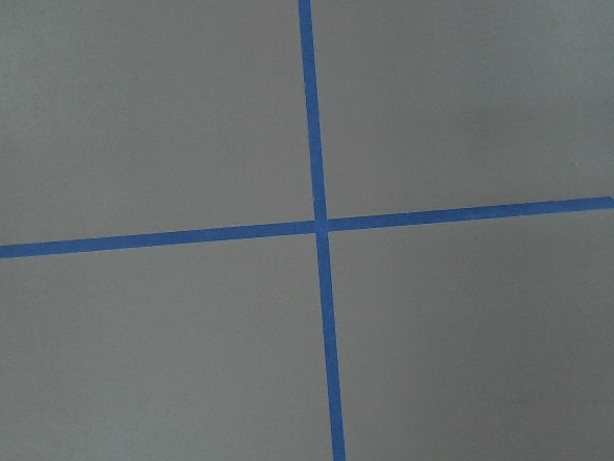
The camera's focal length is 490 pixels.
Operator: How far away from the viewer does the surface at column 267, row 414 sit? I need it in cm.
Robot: 39.4 cm, roughly.
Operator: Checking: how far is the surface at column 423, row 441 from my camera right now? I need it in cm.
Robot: Roughly 39.3 cm from the viewpoint.
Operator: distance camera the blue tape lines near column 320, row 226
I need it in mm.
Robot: 396 mm from the camera.
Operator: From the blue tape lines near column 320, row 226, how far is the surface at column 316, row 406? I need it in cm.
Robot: My estimate is 14.5 cm.
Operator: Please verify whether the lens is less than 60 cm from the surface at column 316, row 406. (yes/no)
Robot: yes
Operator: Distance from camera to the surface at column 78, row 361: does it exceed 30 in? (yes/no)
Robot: no
